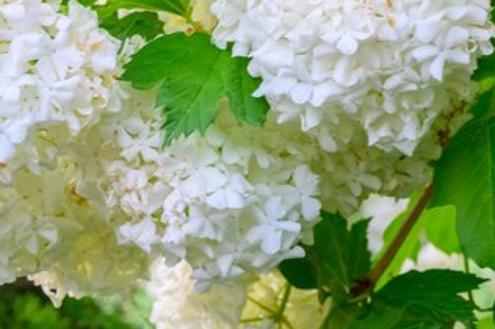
* **sensor-to-large white flower ball at <353, 25> distance:** 58.6 cm
* **depth at the green foliage at <486, 188>:** 63.4 cm
